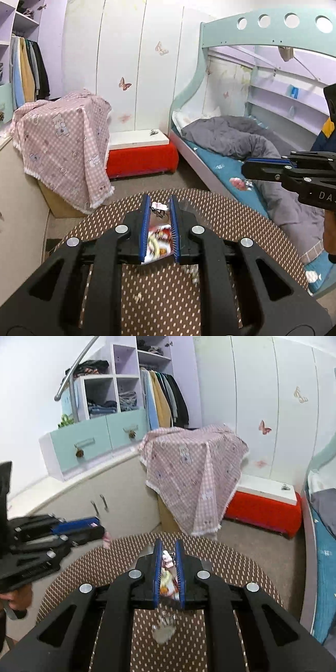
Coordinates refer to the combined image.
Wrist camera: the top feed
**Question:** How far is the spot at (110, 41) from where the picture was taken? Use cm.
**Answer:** 102.4 cm

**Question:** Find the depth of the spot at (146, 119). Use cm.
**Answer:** 159.4 cm

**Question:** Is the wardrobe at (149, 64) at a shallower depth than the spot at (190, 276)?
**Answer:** no

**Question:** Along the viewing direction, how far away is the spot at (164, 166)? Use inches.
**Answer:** 61.3 in

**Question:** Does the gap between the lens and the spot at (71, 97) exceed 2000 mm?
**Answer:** no

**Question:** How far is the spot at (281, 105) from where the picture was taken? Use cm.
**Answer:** 138.6 cm

